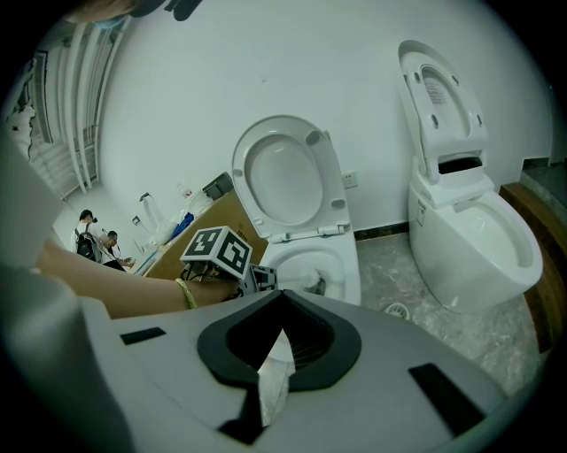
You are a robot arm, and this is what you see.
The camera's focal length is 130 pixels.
Prompt: please estimate depth for point (196,295)
Measure in centimetres. Roughly is fine. Digits only.
Response: 15

Prompt: From where this photo was taken, how far away is point (298,269) in centimetres? Roughly is fine. Digits only.
Response: 55

Prompt: How far away from the viewer does point (252,174) sit in centimetres? Roughly is fine. Digits only.
Response: 43

